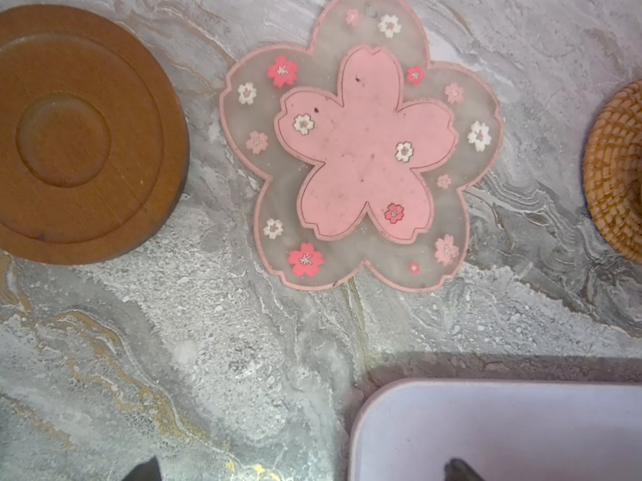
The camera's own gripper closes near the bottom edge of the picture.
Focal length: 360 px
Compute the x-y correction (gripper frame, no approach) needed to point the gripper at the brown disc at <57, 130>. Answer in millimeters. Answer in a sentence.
To line the gripper up with the brown disc at <57, 130> in its own frame, it should move 113 millimeters left and 68 millimeters up.
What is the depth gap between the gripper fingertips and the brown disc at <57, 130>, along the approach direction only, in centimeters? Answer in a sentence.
To be level with the brown disc at <57, 130>, the gripper must still advance 11.5 centimeters.
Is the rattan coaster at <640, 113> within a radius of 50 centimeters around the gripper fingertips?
Yes.
